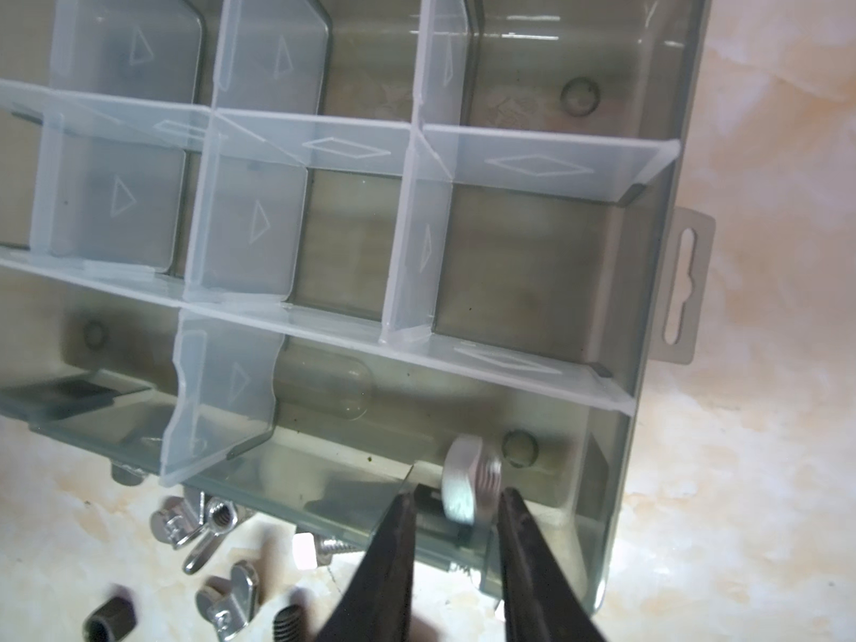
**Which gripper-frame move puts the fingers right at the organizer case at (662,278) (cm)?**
Roughly 5.9 centimetres right, 4.9 centimetres up and 3.7 centimetres forward.

